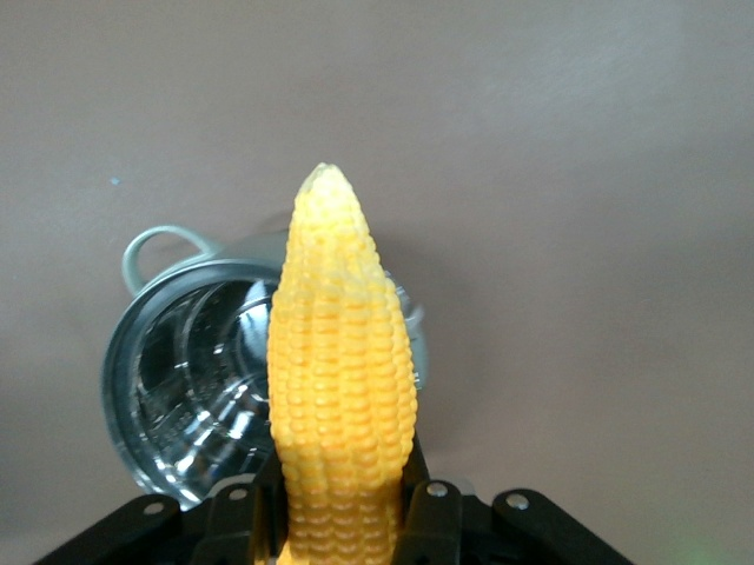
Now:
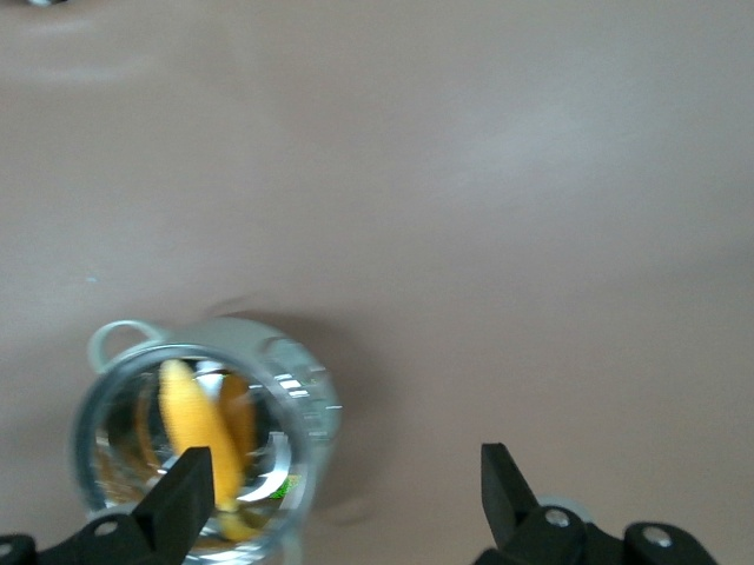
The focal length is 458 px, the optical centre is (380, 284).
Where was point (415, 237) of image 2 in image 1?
[539, 130]
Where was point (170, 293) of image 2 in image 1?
[215, 201]
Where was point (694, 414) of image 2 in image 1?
out of view
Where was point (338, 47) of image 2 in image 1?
out of view
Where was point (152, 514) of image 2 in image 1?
on the gripper
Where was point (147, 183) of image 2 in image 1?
[183, 50]
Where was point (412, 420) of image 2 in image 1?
[515, 365]
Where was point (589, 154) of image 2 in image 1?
out of view
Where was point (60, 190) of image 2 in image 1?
[68, 59]
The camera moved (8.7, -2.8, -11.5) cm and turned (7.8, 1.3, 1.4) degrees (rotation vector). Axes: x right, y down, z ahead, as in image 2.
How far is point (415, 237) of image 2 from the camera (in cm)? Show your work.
In image 1: (539, 130)
Lens distortion: small
Without the rotation = (539, 130) rotated by (-7.8, -1.3, -1.4) degrees = (519, 194)
Shift in x = 519 - 415 = 104 px
Pixels from centre = 519 - 380 = 139 px
Depth = (focal length * move right - pixels from centre * move ahead) / shift = (458 * 8.7 - 139 * (-11.5)) / 104 = (3984.6 - (-1598.5)) / 104 = 5583.1 / 104 = 53.7 cm
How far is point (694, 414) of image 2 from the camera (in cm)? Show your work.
In image 1: out of view, so can't triangulate
Depth by eye ≈ 53.1 cm
